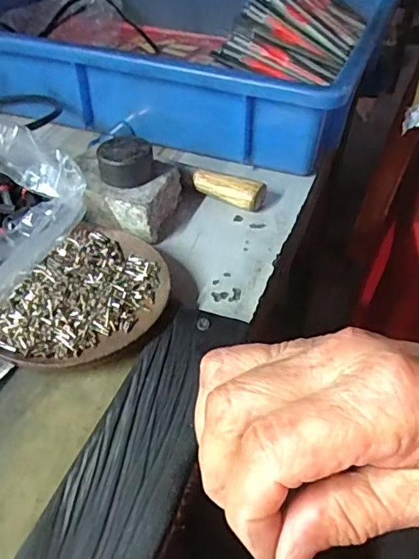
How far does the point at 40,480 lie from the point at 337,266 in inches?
46.72

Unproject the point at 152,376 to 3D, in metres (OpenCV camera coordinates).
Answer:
(-0.030, 0.050, 0.266)

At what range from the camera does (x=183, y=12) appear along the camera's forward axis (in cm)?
66.2

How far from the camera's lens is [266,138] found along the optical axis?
0.415m

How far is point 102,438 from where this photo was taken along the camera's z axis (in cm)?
23.9

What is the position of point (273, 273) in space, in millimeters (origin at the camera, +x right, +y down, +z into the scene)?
(41, -3, 345)

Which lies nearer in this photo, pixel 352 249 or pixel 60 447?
pixel 60 447

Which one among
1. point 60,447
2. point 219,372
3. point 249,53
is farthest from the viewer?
point 249,53

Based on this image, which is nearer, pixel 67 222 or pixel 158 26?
pixel 67 222

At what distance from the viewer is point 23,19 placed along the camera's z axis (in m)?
0.589

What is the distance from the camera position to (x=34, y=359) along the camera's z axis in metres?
0.268

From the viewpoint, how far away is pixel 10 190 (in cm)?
35.9

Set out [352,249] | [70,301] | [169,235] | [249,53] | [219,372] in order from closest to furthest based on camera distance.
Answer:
[219,372]
[70,301]
[169,235]
[249,53]
[352,249]

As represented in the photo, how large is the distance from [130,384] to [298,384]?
0.121 metres

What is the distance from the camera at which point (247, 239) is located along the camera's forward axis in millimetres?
370

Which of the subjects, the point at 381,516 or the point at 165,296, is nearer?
the point at 381,516

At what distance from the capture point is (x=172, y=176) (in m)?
0.378

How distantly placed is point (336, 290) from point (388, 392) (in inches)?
48.02

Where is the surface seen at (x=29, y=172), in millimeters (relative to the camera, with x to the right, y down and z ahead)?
(-124, -74, 359)

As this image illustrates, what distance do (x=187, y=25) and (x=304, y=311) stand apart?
788mm

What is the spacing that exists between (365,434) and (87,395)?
163 millimetres

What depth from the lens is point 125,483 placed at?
22.3 cm

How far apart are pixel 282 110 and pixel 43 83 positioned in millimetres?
215
